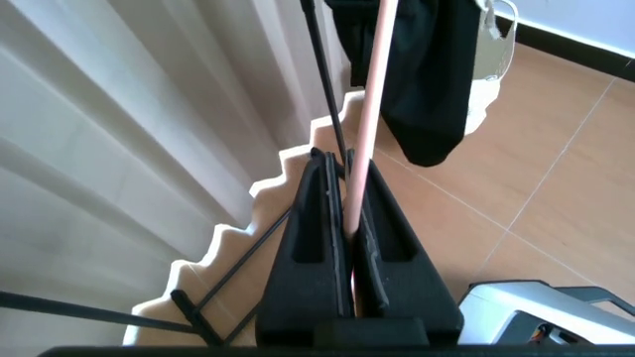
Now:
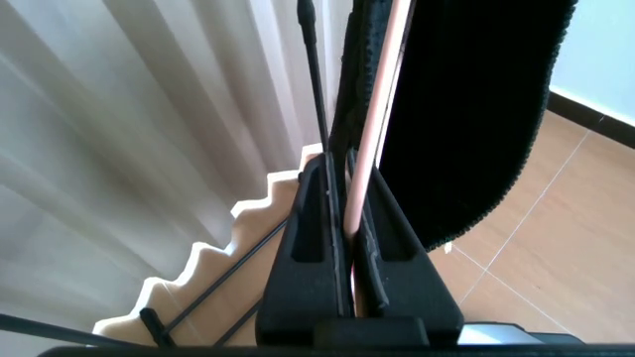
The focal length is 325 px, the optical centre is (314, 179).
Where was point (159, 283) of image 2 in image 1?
[185, 265]
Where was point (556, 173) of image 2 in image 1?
[578, 126]
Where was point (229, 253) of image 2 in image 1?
[250, 233]
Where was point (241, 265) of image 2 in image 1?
[262, 243]
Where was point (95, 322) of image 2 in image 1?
[132, 307]
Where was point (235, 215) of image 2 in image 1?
[253, 195]
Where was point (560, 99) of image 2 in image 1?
[581, 47]
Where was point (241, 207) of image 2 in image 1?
[258, 187]
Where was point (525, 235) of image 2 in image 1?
[547, 192]
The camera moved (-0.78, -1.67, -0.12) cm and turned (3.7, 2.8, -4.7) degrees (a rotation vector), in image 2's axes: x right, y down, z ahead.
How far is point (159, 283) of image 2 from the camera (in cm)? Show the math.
Same point in image 1: (185, 265)
Lens distortion: small
With the camera's turn undone = (185, 265) rotated by (-3.7, -2.8, 4.7) degrees = (156, 278)
Shift in y = 278 - 283 = -5 px, too small to triangulate
Estimated depth ≈ 122.0 cm
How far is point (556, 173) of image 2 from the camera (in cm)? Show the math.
Same point in image 1: (578, 126)
Lens distortion: small
With the camera's turn undone = (578, 126) rotated by (-3.7, -2.8, 4.7) degrees = (554, 169)
Shift in y = 169 - 173 = -4 px, too small to triangulate
Estimated depth ≈ 125.6 cm
